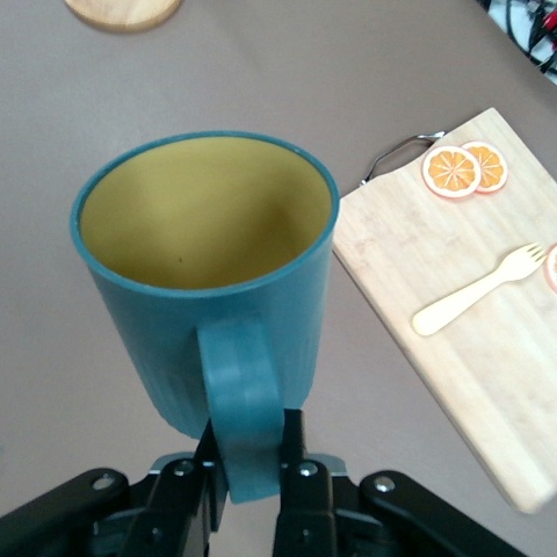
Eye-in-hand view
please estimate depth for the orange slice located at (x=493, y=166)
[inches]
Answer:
Around 18.1 inches.
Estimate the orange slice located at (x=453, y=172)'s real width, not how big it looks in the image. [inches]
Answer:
Approximately 2.3 inches.
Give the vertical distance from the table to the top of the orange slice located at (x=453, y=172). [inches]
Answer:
It reaches 0.9 inches.
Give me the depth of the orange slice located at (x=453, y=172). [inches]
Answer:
17.8 inches, roughly.
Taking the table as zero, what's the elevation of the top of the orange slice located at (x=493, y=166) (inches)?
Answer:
It reaches 0.8 inches.
